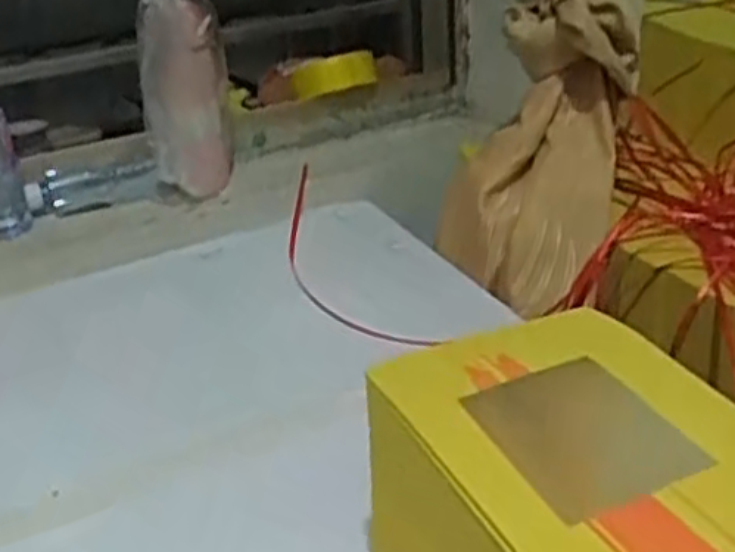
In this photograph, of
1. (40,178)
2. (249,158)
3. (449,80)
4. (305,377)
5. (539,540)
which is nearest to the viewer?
(539,540)

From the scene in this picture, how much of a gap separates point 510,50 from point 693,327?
366 millimetres

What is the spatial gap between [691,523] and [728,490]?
0.030 m

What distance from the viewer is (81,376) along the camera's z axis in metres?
1.120

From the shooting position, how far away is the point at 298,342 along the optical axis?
3.367ft

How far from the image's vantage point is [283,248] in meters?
1.110

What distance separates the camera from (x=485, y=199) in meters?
1.060

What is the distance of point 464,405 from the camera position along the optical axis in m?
0.507

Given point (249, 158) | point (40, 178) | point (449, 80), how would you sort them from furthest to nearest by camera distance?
point (449, 80)
point (249, 158)
point (40, 178)

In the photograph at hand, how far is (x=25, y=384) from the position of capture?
3.642 ft

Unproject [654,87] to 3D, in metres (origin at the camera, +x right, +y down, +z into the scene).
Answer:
(0.347, -0.228, 1.099)

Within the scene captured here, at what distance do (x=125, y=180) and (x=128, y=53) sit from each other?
0.157 meters

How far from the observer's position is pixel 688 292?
988 mm

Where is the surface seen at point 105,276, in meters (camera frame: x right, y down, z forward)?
(-0.316, 0.000, 1.090)

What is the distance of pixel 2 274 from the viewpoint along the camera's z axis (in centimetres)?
108.9

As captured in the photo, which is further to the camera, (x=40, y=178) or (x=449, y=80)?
(x=449, y=80)

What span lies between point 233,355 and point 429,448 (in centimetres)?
64.3

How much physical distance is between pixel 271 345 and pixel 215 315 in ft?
0.293

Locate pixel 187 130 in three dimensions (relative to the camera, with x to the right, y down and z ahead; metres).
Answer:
(-0.224, -0.181, 1.123)

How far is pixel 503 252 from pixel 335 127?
0.343m

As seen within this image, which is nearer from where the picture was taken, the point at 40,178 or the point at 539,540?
the point at 539,540

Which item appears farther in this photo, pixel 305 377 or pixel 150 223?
pixel 150 223

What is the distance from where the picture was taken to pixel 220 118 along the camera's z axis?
46.11 inches
